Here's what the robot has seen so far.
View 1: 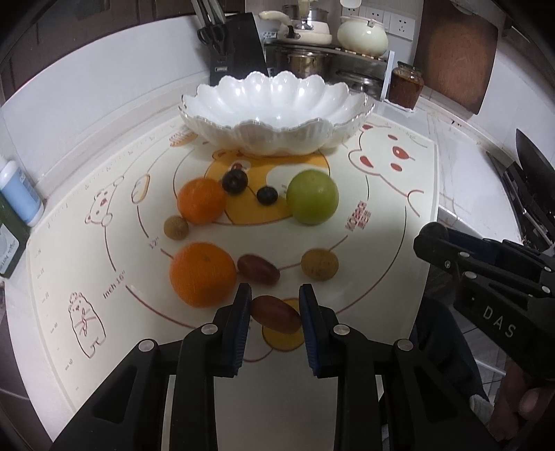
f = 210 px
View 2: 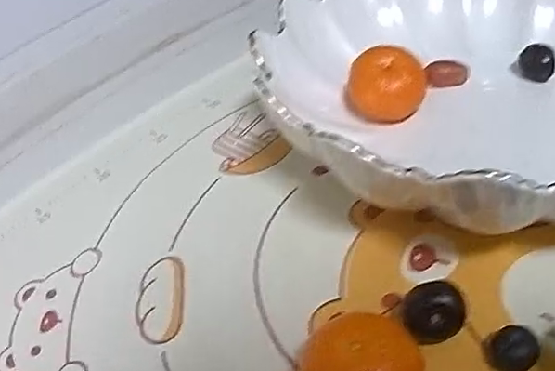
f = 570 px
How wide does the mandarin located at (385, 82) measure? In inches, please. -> From the image, the width of the mandarin located at (385, 82) is estimated at 1.9 in.
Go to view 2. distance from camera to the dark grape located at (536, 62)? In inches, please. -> Measured from the camera, the dark grape located at (536, 62) is 14.0 in away.
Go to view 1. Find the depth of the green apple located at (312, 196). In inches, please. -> By my estimate, the green apple located at (312, 196) is 6.8 in from the camera.
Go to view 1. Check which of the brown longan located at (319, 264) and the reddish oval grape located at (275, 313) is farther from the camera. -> As for the brown longan located at (319, 264) and the reddish oval grape located at (275, 313), the farther away is the brown longan.
